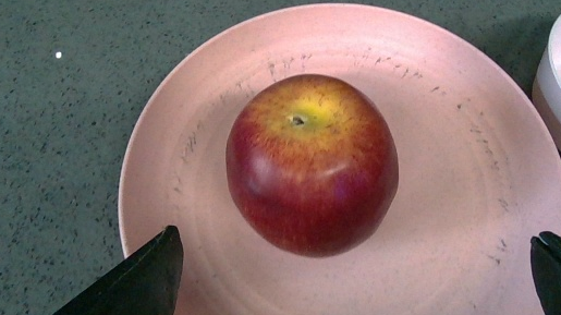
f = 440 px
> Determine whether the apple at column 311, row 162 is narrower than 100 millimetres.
yes
